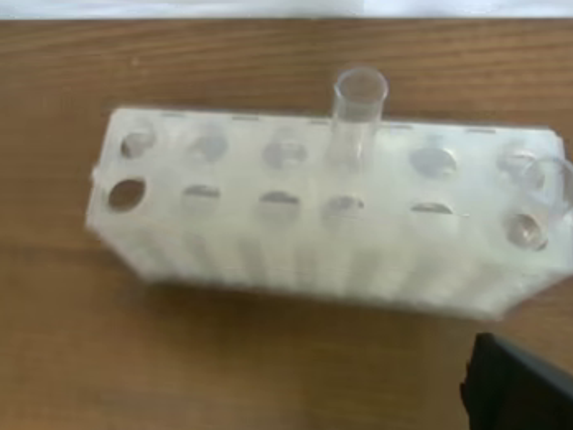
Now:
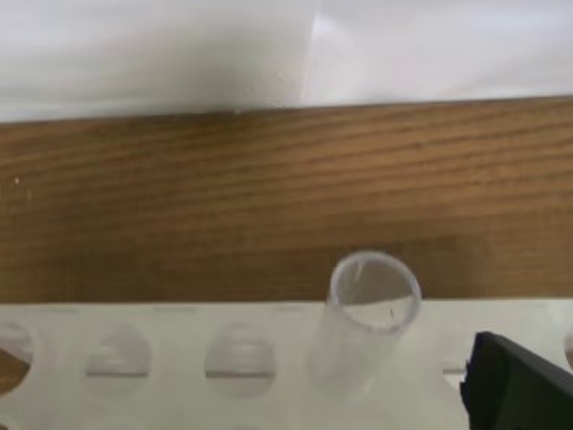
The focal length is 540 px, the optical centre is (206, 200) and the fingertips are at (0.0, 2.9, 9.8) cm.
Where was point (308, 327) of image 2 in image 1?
[329, 134]
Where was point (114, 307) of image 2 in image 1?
[207, 117]
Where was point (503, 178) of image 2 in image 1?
[526, 83]
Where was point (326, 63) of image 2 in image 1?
out of view
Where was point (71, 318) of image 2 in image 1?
[180, 120]
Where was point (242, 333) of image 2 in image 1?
[287, 137]
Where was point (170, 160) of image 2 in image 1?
[254, 53]
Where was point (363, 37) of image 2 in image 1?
out of view
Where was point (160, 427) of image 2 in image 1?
[230, 185]
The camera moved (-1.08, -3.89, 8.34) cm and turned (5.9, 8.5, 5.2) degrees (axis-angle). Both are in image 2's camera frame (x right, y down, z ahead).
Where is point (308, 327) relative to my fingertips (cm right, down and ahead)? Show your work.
In image 1: (329, 134)
Lens distortion: small
With the camera's turn undone = (329, 134) rotated by (-5.9, -8.5, -5.2) degrees = (243, 184)
Shift in y = 184 - 327 = -143 px
Pixels from centre = 184 - 200 = -16 px
Depth = (focal length × move down - pixels from centre × move ahead) / shift = (540 × (-3.89) - (-16) × 8.34) / (-143) = (-2100.6 - (-133.44)) / (-143) = -1967.16 / (-143) = 13.8 cm
Right of the camera = (x - centre x) × depth / focal length = (308 - 206) × 13.8 / 540 = 2.6 cm
Down from the camera = (y - centre y) × depth / focal length = (327 - 200) × 13.8 / 540 = 3.2 cm
From the fingertips = (right, down, depth) - fingertips = (2.6, 3.2, 13.8) - (0.0, 2.9, 9.8) = (2.6, 0.3, 4.0) cm
Between the fingers? no
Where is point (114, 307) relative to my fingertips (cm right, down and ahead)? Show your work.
In image 1: (207, 117)
Lens distortion: small
With the camera's turn undone = (207, 117) rotated by (-5.9, -8.5, -5.2) degrees = (122, 177)
Shift in y = 177 - 307 = -130 px
Pixels from centre = 177 - 200 = -23 px
Depth = (focal length × move down - pixels from centre × move ahead) / shift = (540 × (-3.89) - (-23) × 8.34) / (-130) = (-2100.6 - (-191.82)) / (-130) = -1908.78 / (-130) = 14.7 cm
Right of the camera = (x - centre x) × depth / focal length = (114 - 206) × 14.7 / 540 = -2.5 cm
Down from the camera = (y - centre y) × depth / focal length = (307 - 200) × 14.7 / 540 = 2.9 cm
From the fingertips = (right, down, depth) - fingertips = (-2.5, 2.9, 14.7) - (0.0, 2.9, 9.8) = (-2.5, 0.0, 4.9) cm
Between the fingers? no
